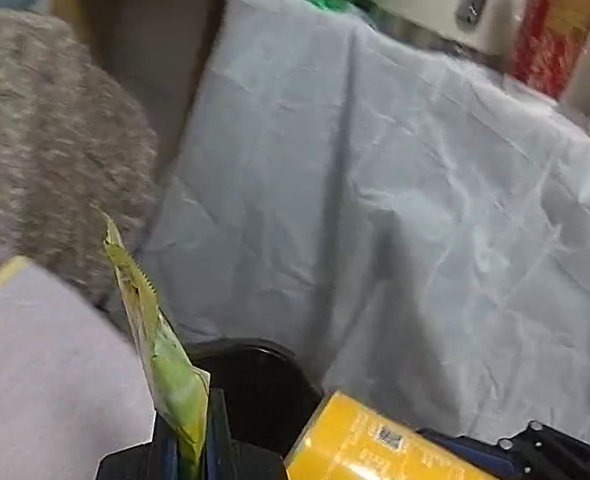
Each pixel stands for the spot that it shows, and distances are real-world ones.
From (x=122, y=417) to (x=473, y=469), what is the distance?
0.21 m

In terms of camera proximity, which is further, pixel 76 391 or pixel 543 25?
pixel 543 25

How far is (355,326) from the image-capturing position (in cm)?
62.7

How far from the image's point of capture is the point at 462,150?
1.767 feet

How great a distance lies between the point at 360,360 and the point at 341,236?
151 millimetres

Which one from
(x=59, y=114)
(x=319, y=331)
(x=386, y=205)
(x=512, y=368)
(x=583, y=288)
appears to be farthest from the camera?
(x=59, y=114)

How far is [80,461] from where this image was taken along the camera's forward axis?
10.25 inches

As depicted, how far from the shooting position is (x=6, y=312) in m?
0.33

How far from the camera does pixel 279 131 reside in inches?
26.56

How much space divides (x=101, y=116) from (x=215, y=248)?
1.114 ft

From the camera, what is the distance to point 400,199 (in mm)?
565

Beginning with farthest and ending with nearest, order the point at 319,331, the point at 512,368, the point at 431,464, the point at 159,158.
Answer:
the point at 159,158 > the point at 319,331 > the point at 512,368 > the point at 431,464

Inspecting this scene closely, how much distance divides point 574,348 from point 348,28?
440 mm

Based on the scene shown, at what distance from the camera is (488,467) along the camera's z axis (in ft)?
0.70

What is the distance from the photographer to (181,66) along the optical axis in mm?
1090

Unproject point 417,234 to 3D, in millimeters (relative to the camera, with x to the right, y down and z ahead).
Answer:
(129, -7, 548)

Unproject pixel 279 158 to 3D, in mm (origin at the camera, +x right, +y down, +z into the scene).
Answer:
(-18, -105, 681)

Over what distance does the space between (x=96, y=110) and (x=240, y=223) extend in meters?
0.36

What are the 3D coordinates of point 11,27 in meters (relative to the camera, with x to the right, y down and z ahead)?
(-0.403, -0.326, 0.658)

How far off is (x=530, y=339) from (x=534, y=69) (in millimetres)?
269

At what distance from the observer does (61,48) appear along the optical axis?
29.23 inches

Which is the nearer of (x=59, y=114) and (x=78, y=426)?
(x=78, y=426)

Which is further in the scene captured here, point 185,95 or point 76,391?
point 185,95
